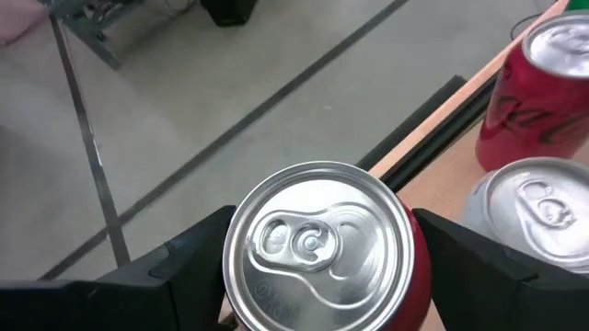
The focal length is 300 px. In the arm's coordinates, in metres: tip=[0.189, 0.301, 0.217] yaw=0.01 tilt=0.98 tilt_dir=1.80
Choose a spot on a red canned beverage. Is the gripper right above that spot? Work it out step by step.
Red canned beverage: at (317, 244)
Where the gripper would land: (324, 220)
Gap right in the picture: about 0.003 m
Gap up in the picture: about -0.017 m
Picture right, in the arm's axes = (cos(yaw), sin(yaw)) = (cos(0.01), sin(0.01)) = (1.000, 0.010)
Picture up, in the arm's axes = (-sin(yaw), cos(yaw)) = (-0.010, 1.000)
Move = gap right * picture right + gap up * picture up = 0.003 * (1.000, 0.010) + (-0.017) * (-0.010, 1.000) = (0.003, -0.017) m
Target = tip + move = (0.189, 0.301) + (0.003, -0.017) = (0.192, 0.284) m
Length of the move = sqrt(0.003^2 + (-0.017)^2) = 0.017 m
Lined up (within 0.02 m)? 0.017 < 0.02, so yes
